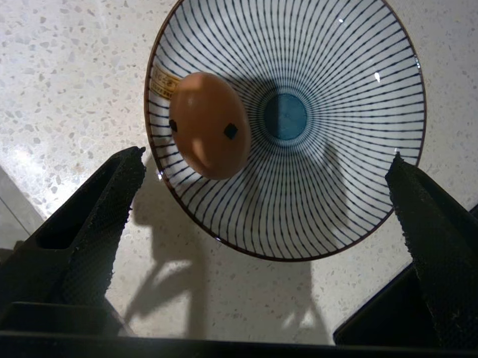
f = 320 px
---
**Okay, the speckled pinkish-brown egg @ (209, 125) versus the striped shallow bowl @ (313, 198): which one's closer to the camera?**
The speckled pinkish-brown egg

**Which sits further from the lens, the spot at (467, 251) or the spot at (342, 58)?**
The spot at (342, 58)

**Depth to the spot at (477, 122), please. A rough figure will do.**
262 millimeters

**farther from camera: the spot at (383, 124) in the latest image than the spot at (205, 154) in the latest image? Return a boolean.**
True

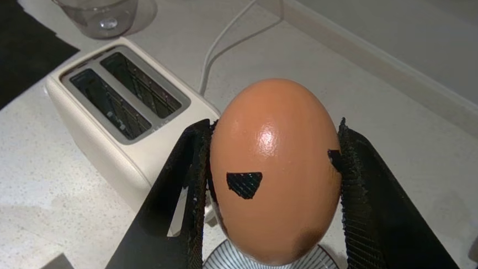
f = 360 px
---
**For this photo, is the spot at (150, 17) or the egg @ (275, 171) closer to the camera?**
The egg @ (275, 171)

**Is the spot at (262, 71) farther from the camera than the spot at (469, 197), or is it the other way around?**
The spot at (262, 71)

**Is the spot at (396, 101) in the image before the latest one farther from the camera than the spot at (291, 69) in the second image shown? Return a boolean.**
False

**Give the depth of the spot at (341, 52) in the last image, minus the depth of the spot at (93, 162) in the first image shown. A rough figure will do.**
505 millimeters

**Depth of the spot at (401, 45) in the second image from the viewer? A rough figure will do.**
601 millimeters

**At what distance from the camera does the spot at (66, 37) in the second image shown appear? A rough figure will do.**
712 millimeters

